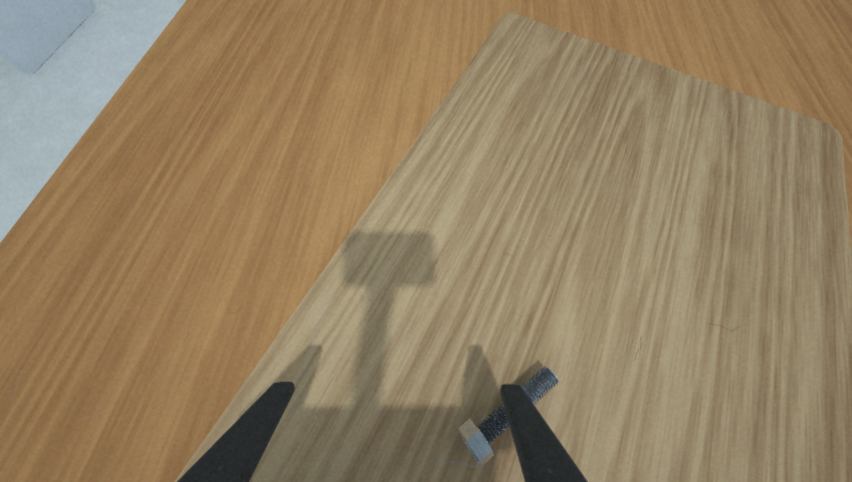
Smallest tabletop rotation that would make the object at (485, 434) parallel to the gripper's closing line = 36°
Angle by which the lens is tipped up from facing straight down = 23°
